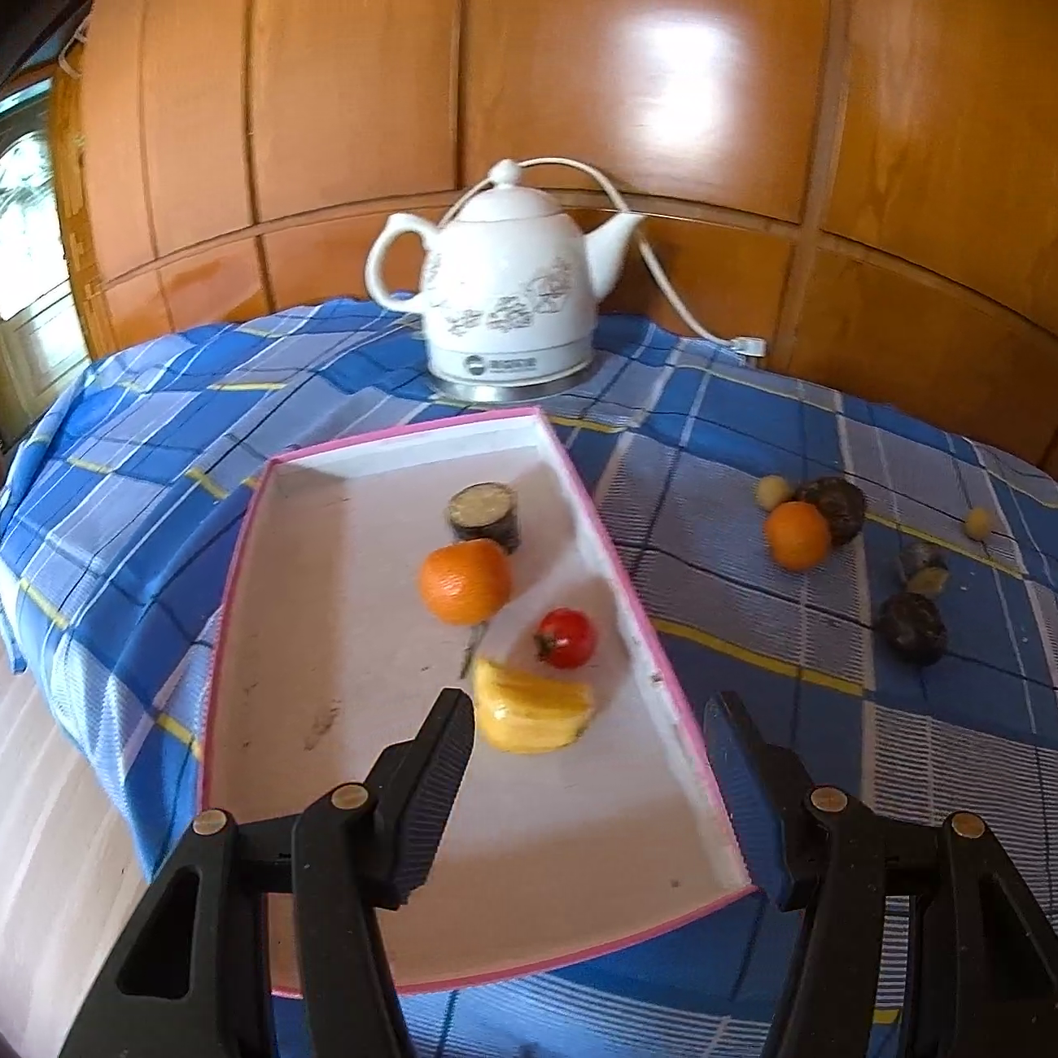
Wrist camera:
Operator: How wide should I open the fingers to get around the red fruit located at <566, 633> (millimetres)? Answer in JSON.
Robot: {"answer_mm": 25}
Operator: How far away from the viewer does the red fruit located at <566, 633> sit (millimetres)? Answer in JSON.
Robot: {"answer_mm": 200}
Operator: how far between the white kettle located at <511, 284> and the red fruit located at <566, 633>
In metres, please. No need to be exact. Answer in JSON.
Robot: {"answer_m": 0.27}
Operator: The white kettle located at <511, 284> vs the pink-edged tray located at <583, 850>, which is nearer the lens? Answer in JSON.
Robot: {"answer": "pink-edged tray"}
